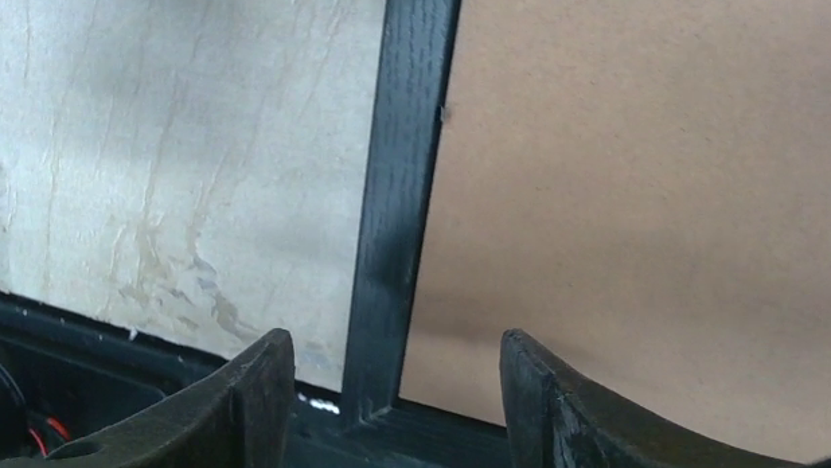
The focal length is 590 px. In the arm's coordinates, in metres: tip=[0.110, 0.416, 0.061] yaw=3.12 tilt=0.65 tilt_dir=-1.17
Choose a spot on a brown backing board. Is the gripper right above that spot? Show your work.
Brown backing board: at (695, 211)
Where the gripper would land: (432, 298)
Error right in the image: about 0.071 m
Error up in the image: about 0.032 m
Image right, in the arm's axes = (cos(yaw), sin(yaw)) = (cos(3.12), sin(3.12)) = (-1.000, 0.022)
Image up, in the arm's axes = (-sin(yaw), cos(yaw)) = (-0.022, -1.000)
Move = error right * image right + error up * image up = 0.071 * (-1.000, 0.022) + 0.032 * (-0.022, -1.000) = (-0.072, -0.030) m
Goal = tip + move = (0.110, 0.416) + (-0.072, -0.030) = (0.038, 0.386) m
Distance to move = sqrt((-0.072)^2 + (-0.030)^2) = 0.078 m
Lined up (within 0.02 m)? 0.078 >= 0.02, so no
